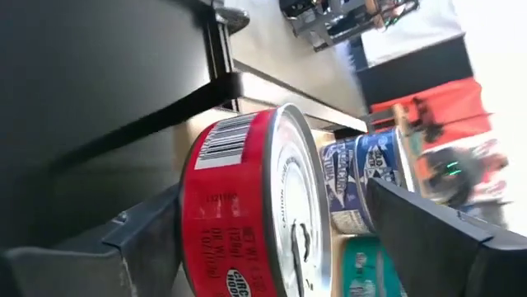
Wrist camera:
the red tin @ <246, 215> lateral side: left
